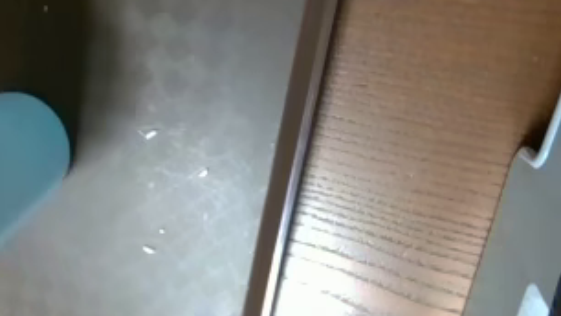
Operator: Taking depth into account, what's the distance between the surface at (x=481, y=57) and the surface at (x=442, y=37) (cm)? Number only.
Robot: 1.9
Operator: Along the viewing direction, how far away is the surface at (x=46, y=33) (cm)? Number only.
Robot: 29.3
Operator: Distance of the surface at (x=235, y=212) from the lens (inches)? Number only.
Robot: 12.1
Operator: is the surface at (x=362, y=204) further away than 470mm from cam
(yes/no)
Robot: no
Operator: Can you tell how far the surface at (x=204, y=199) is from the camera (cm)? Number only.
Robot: 30.7
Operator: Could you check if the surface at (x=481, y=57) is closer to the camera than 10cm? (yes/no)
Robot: no
